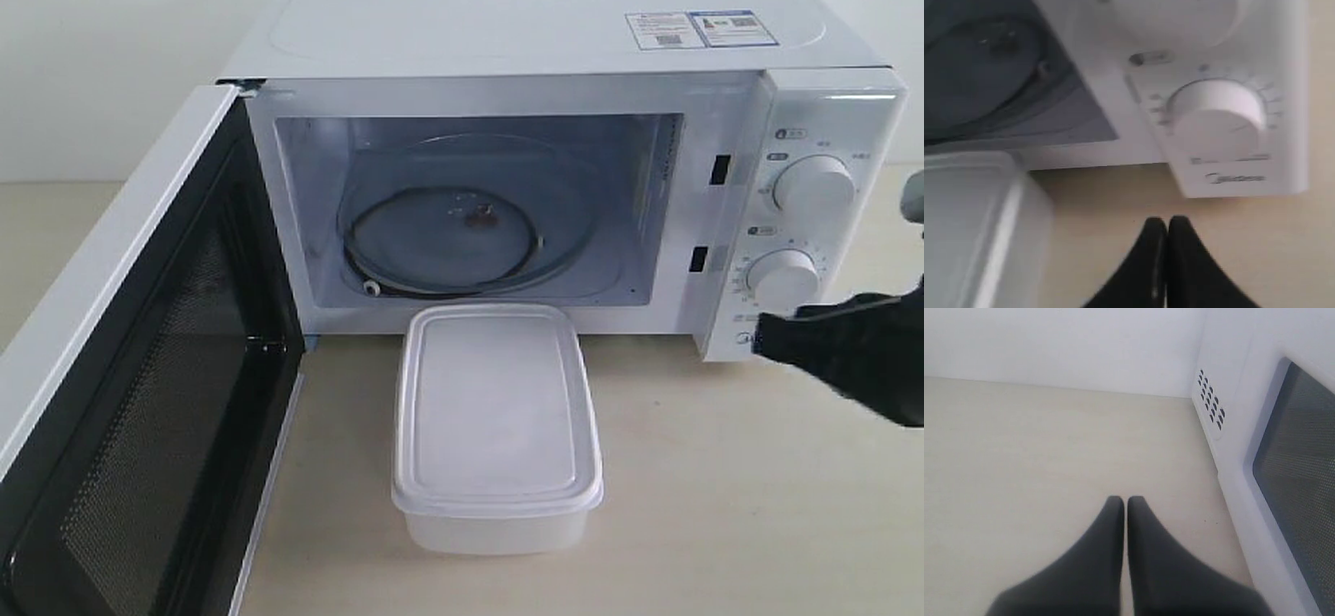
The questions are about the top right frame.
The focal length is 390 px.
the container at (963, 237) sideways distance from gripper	Left: 134 mm
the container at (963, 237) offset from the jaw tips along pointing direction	124 mm
